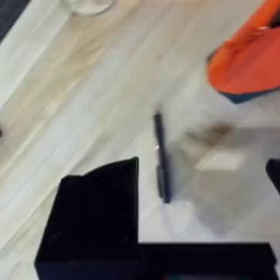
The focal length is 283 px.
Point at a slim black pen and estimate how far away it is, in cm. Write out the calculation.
Position in the image: (161, 156)
Edges: (158, 110), (166, 203)
Size in pixels = √((166 - 158)² + (203 - 110)²) = 93 px
True size ≈ 13.3 cm
Distance = focal length · true size / size in pixels = 283 · 13.3 / 93 = 40.5 cm
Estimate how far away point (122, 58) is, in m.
0.440
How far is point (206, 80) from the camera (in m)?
0.396
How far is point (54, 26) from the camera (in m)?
0.485
